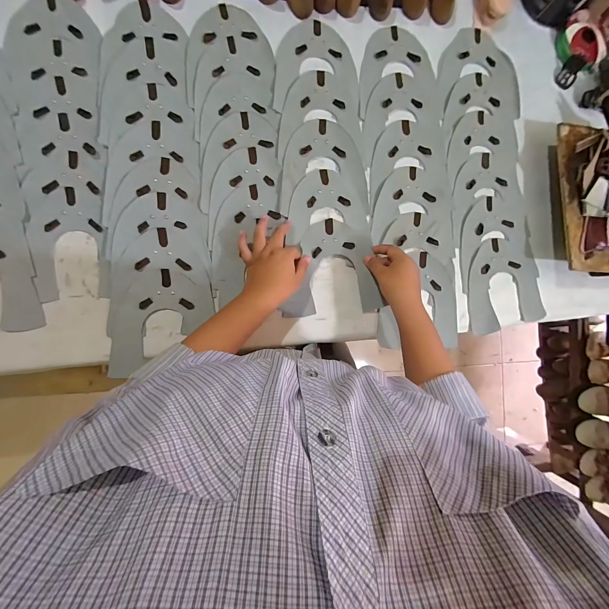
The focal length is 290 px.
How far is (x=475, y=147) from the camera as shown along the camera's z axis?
517 mm

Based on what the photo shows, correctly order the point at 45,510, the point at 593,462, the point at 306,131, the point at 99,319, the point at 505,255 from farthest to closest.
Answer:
the point at 593,462
the point at 505,255
the point at 306,131
the point at 99,319
the point at 45,510

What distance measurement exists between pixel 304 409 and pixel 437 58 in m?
0.643

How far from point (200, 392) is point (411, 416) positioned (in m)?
0.160

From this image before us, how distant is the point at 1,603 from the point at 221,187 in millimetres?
458

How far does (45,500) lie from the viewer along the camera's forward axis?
144 millimetres

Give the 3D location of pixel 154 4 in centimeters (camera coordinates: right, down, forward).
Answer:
(-23.3, -46.6, 44.4)

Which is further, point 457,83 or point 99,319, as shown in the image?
point 457,83

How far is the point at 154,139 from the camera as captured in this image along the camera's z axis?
1.453 feet

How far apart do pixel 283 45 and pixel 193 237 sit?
0.354m

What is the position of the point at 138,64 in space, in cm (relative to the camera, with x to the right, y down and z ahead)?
(-25.4, -36.7, 43.7)

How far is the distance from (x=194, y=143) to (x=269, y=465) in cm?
47.6

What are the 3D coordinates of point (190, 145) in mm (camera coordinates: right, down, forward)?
(-179, -251, 450)

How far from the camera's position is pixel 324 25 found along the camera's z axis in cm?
48.2

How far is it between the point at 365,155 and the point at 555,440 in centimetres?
135.2

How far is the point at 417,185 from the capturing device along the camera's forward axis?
50.4 centimetres

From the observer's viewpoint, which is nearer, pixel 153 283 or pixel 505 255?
pixel 153 283

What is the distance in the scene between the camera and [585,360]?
0.960 m

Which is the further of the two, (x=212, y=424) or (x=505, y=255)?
(x=505, y=255)

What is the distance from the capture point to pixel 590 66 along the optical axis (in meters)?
0.561

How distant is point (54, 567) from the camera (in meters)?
0.130

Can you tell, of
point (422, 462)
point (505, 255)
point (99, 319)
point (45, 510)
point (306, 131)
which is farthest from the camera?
point (505, 255)

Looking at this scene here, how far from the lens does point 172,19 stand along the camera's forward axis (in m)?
0.448
